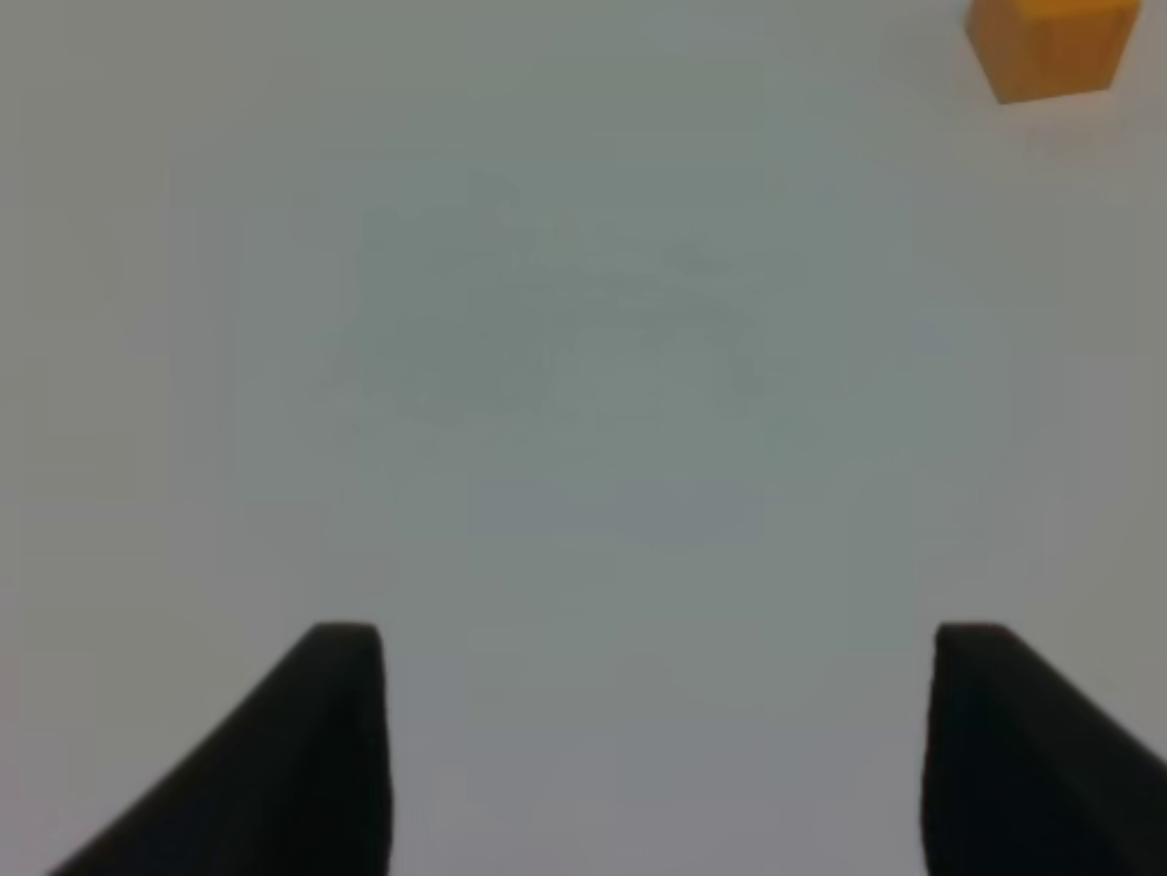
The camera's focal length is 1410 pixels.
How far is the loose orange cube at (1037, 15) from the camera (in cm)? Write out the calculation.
Real size ≈ 5.6 cm
Edge pixels: (968, 25), (1139, 2)
Size in pixels = √((1139 - 968)² + (25 - 2)²) = 173 px
Depth = focal length × real size / size in pixels = 1410 × 5.6 / 173 = 45.6 cm
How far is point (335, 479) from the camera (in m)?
0.374
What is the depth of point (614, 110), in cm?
46.1
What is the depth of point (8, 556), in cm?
36.1
